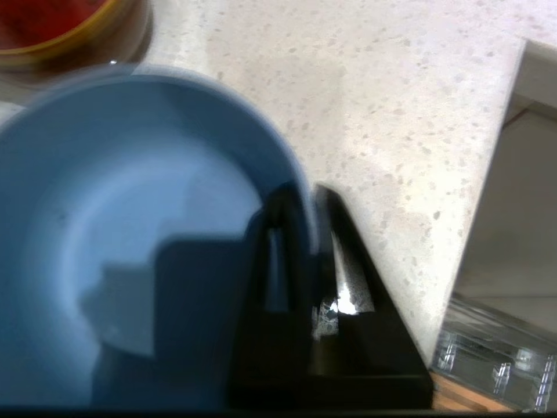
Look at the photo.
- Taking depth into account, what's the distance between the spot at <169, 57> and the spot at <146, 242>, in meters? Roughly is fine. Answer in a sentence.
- I'd say 0.10 m.
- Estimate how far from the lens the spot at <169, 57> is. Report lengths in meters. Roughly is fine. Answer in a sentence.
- The camera is 0.19 m from the spot at <169, 57>.
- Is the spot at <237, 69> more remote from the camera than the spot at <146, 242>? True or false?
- true
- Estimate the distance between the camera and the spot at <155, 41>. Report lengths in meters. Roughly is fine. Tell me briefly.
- About 0.19 m.
